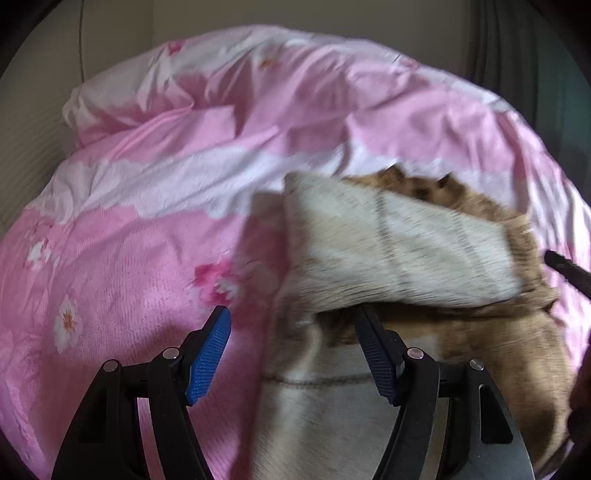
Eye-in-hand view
Would you say the surface at (367, 76) or the surface at (294, 430) is farther from the camera? Format: JSON
Answer: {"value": "surface at (367, 76)"}
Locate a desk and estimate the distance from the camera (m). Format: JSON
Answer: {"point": null, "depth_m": null}
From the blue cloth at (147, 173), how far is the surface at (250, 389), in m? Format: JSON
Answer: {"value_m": null}
Where in the image can you see a pink floral duvet? Format: JSON
Answer: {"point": [148, 258]}
